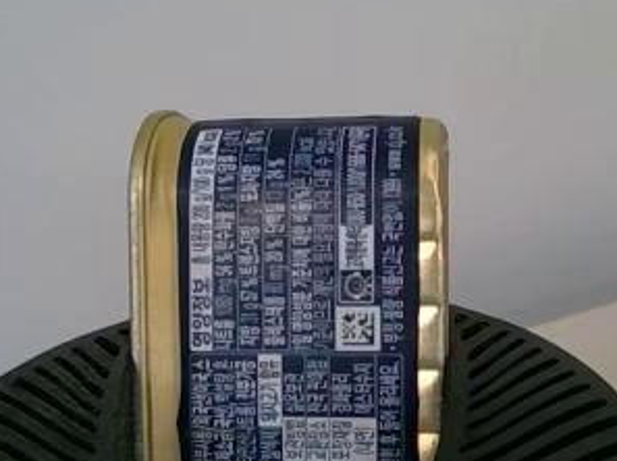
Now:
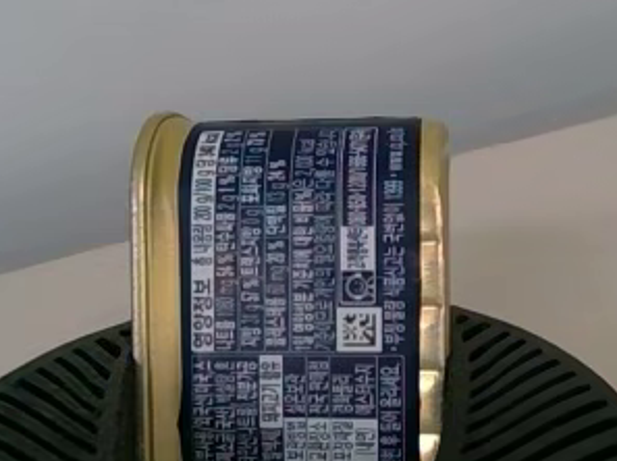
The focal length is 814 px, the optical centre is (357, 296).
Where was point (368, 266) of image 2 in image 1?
moved
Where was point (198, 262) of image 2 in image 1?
moved
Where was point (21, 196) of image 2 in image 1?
hidden
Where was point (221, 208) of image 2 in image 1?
moved
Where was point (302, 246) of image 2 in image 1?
moved
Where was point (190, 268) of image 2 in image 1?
moved
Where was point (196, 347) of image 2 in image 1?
moved
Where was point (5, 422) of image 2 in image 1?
on the gripper
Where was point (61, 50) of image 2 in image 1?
[100, 308]
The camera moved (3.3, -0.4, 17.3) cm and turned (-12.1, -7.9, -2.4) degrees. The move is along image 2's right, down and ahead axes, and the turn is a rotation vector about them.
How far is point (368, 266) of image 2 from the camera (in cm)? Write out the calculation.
In image 1: it moved, so can't triangulate
Depth by eye: about 11.3 cm
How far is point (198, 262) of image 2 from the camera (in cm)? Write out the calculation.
In image 1: it moved, so can't triangulate
Depth by eye: about 11.5 cm
